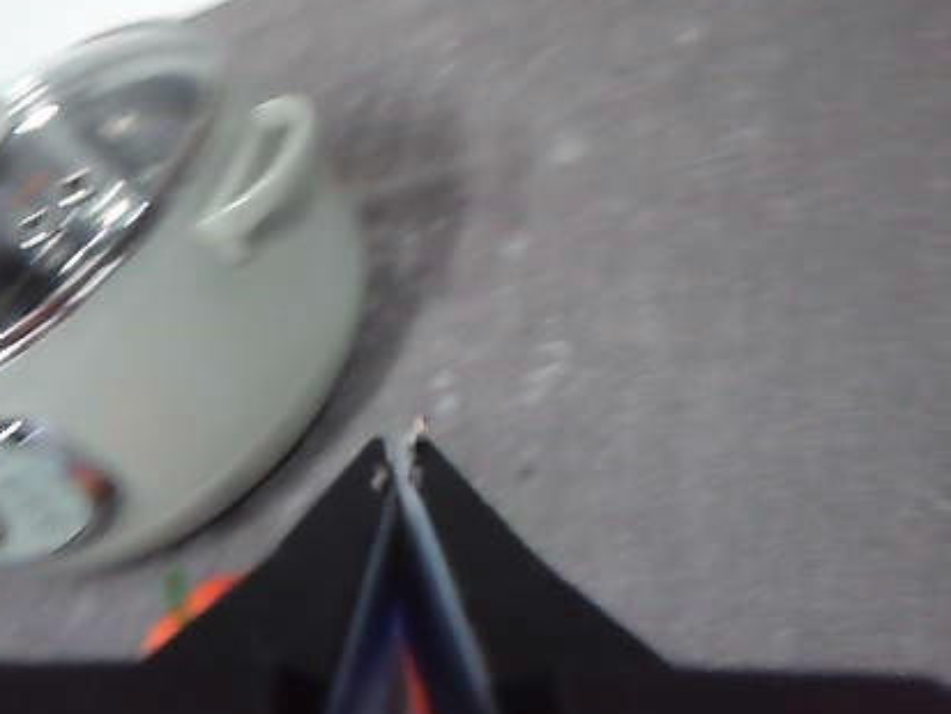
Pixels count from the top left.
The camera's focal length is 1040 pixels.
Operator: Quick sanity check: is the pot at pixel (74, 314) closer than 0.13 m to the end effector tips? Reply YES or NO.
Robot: NO
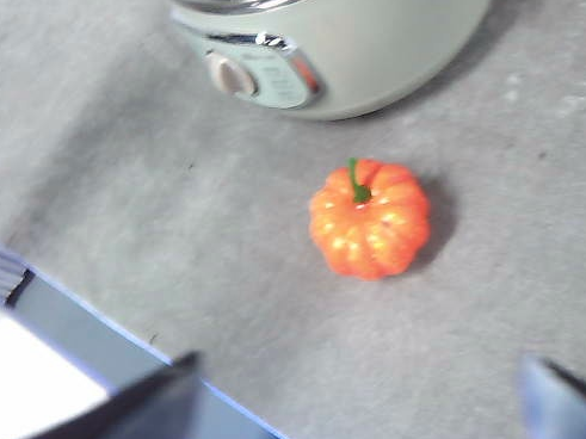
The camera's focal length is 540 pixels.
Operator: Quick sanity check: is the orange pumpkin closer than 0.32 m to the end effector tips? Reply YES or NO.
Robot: YES
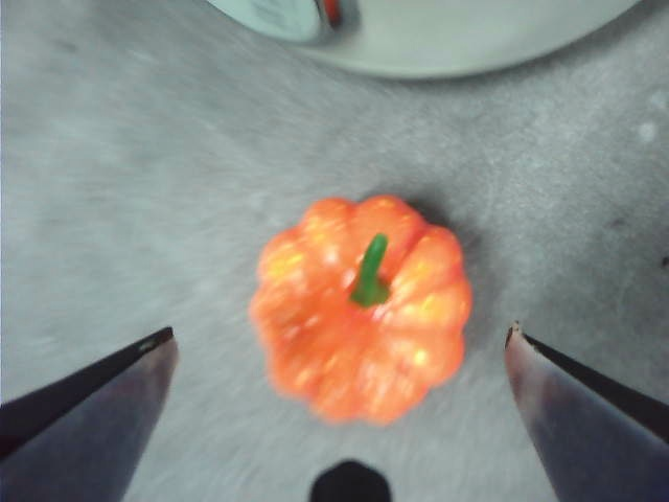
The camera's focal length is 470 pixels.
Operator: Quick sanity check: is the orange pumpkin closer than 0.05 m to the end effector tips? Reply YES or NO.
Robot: YES
